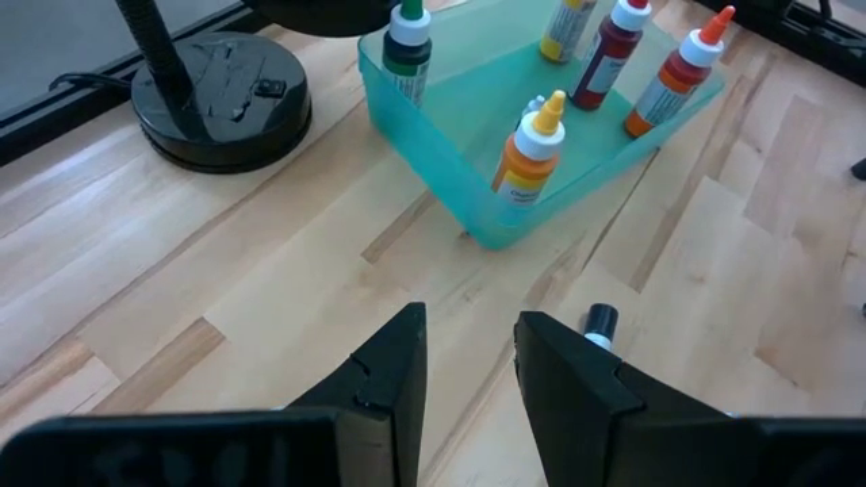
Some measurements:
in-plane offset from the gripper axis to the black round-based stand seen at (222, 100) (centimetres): 16.8 left and 4.8 up
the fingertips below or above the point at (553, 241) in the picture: below
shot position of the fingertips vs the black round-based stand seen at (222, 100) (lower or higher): lower
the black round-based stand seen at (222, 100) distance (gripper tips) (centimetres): 29.7
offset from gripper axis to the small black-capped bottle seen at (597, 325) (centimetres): 9.6 right and 9.2 down
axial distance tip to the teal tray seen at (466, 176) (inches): 7.4
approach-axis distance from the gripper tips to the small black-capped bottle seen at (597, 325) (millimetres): 158
